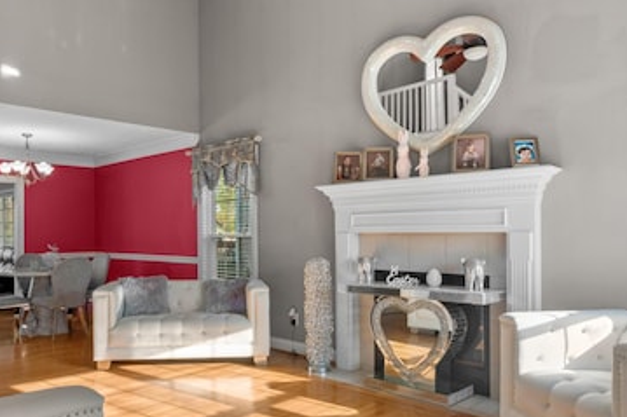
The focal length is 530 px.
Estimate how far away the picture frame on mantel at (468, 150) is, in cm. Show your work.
Endpoints: (470, 133), (470, 171)
Real span: about 27.5 cm
Apparent span = 171 - 133 = 38 px
Depth = focal length * real span / apparent span = 530 * 27.5 / 38 = 383.6 cm
